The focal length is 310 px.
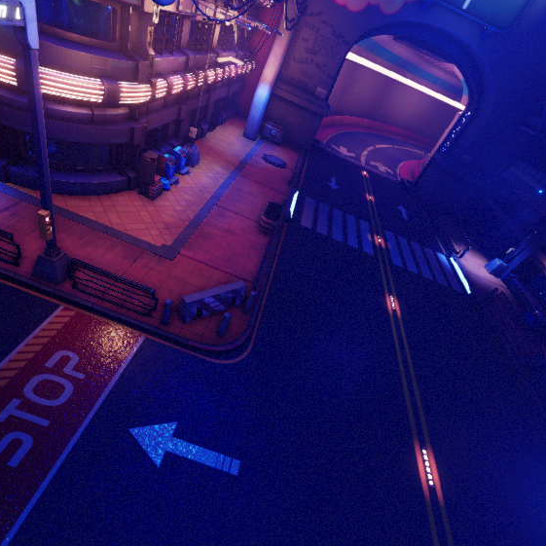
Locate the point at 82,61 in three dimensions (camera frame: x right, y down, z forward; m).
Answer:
(-6.40, -7.06, 10.49)

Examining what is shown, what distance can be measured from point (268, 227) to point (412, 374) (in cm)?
945

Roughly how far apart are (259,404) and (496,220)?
2779 cm

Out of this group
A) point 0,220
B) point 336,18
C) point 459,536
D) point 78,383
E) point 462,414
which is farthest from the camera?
point 336,18

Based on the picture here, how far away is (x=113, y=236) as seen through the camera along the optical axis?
480 inches

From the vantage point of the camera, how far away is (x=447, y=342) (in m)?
15.3

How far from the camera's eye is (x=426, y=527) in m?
8.40

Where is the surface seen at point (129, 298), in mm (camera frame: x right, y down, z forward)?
(-4790, 854, 10287)

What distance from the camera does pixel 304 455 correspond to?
864cm

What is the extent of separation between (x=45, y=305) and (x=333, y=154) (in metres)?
31.2

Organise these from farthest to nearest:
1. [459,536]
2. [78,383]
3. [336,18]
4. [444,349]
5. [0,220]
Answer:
[336,18] > [444,349] > [0,220] > [459,536] > [78,383]

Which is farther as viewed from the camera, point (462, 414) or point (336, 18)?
point (336, 18)

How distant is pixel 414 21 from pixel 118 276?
29706mm

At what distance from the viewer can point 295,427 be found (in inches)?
361

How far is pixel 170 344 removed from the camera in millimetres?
9772

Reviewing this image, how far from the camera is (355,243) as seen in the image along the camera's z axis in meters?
19.8

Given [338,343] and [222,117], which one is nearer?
[338,343]

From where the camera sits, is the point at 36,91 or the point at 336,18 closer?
the point at 36,91

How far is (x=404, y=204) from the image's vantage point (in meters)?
29.6

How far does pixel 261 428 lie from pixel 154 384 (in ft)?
10.8

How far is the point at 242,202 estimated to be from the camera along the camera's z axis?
59.5ft

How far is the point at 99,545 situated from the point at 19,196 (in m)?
12.2

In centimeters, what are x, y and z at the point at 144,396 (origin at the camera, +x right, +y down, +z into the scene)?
(-349, 336, 828)
